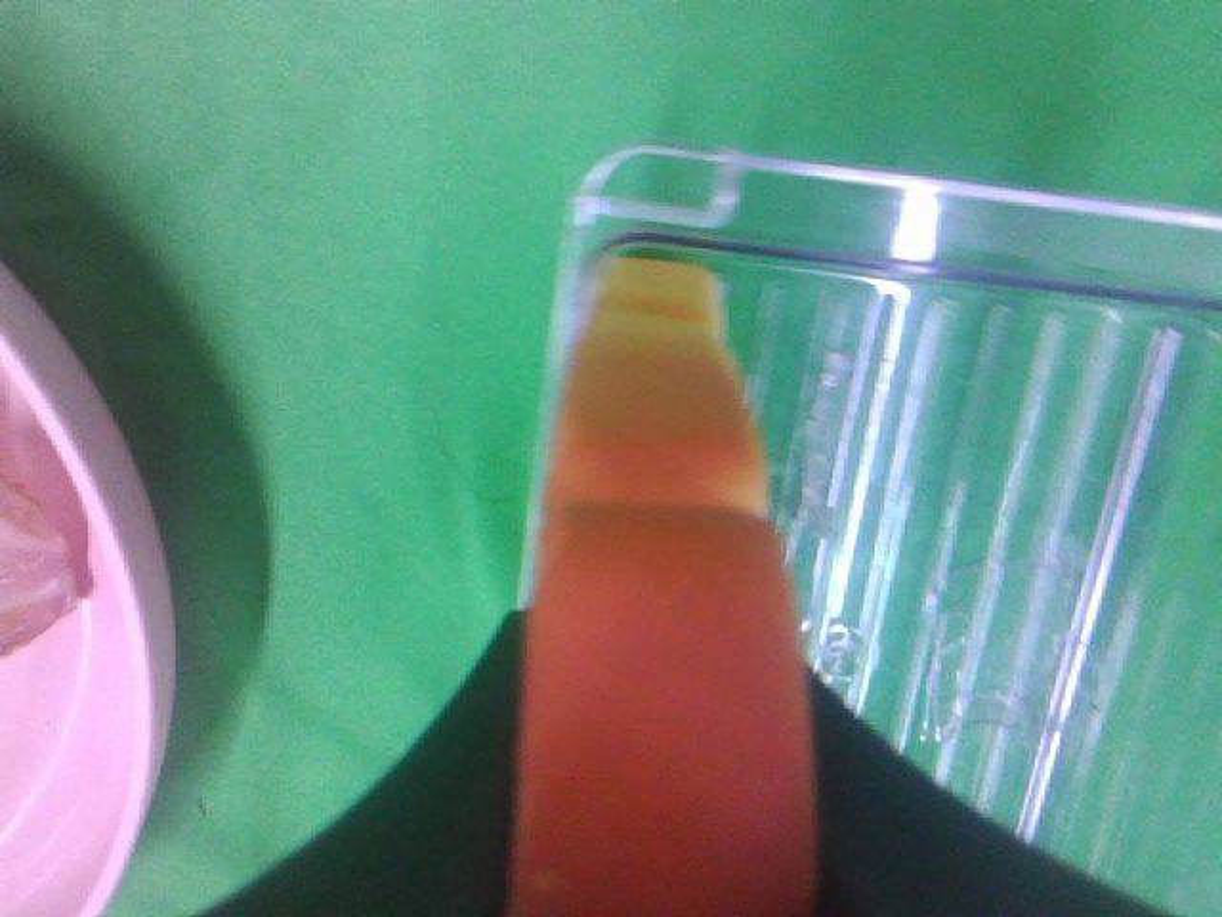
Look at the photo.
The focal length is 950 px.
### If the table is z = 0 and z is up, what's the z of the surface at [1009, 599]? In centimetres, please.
It's 0 cm up.

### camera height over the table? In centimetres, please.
It's 19 cm up.

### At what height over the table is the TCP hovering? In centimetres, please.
The tips are 8 cm up.

